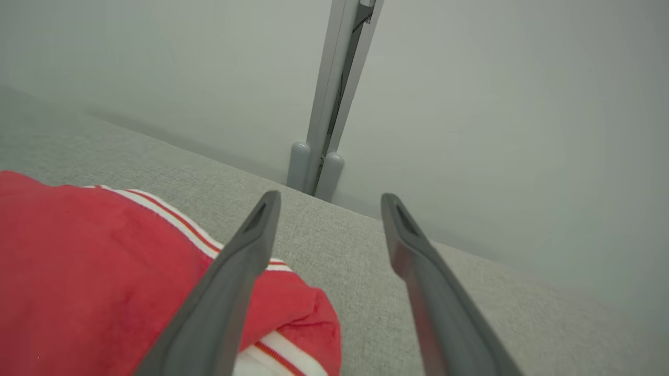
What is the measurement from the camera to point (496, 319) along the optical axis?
21.1cm

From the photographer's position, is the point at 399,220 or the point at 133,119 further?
the point at 133,119

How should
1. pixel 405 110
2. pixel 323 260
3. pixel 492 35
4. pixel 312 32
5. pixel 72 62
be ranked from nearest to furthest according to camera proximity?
pixel 323 260, pixel 492 35, pixel 312 32, pixel 405 110, pixel 72 62

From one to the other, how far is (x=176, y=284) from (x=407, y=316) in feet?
0.521

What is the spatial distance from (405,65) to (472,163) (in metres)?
0.200

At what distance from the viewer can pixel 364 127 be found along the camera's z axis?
0.443m

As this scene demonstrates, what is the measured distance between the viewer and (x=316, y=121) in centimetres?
46.2

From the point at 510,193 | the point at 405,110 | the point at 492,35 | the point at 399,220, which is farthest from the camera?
the point at 510,193

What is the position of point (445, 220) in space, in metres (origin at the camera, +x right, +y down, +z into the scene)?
(0.229, 0.072, 0.521)

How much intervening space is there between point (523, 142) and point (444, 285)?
1.402ft

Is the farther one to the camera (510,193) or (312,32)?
(510,193)

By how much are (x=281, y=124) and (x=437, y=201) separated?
1.094ft

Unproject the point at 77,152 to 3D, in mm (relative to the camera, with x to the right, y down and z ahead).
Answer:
(-251, -31, 243)

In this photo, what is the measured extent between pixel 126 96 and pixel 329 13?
472 millimetres

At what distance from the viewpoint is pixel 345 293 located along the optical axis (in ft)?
0.615

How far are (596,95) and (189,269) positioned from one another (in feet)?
1.655

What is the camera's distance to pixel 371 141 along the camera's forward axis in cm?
45.6

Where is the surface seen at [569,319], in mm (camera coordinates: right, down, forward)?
(229, 131, 235)

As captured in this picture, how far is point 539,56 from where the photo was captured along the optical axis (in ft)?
1.044

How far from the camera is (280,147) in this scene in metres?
0.512

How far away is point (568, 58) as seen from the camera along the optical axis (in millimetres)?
310

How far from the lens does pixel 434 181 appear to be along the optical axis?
47.4 cm

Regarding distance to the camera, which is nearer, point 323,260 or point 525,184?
point 323,260
